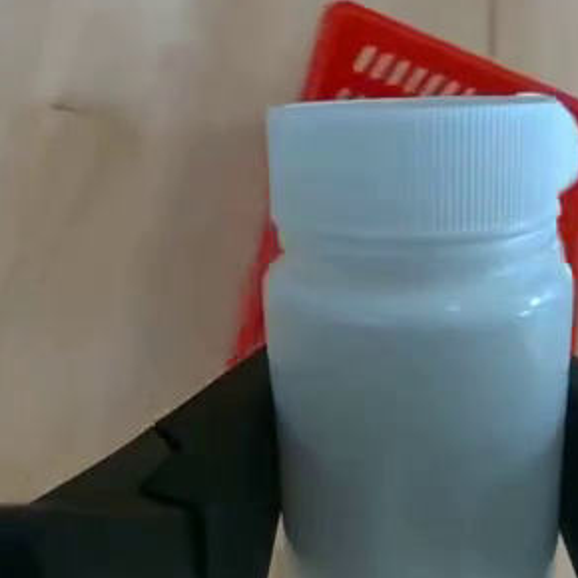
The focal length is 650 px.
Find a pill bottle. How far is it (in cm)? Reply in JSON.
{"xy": [419, 339], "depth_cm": 7.2}
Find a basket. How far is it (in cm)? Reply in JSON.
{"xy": [415, 52], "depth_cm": 23.0}
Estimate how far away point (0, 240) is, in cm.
22.1
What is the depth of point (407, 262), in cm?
7.0
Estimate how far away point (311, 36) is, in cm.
28.2
